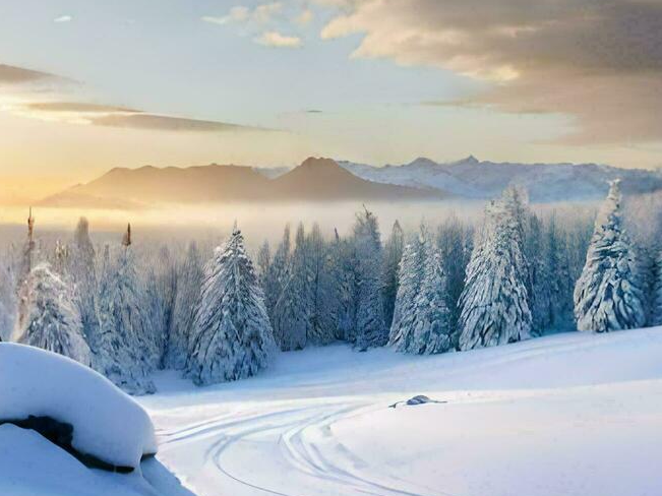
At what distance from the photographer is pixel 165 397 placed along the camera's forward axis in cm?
4804

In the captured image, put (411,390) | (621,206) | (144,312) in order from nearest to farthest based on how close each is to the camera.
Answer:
(411,390) → (621,206) → (144,312)

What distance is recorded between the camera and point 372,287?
78.0 m

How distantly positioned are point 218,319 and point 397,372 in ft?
49.0

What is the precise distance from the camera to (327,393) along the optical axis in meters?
43.8

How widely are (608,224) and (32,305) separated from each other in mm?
36323

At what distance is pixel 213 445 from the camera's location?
22.4 m

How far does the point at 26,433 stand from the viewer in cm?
1085

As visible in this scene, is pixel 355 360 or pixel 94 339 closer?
pixel 94 339

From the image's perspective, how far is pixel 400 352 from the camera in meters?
66.6

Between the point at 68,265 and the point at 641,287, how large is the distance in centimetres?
4508

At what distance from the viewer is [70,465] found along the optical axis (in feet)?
35.0

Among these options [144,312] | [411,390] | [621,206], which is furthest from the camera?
[144,312]

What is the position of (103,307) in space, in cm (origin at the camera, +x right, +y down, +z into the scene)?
(-1522, 401, 5720)

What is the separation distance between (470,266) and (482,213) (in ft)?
37.6

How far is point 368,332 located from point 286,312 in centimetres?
852

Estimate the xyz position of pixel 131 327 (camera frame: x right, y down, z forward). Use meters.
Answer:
(-13.63, 5.50, 58.45)

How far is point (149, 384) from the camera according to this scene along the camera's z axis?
5783cm

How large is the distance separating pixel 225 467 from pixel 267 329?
4328cm

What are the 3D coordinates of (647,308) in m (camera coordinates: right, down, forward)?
(23.24, 4.45, 60.76)

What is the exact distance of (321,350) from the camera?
7707 cm

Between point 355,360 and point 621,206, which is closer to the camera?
point 621,206
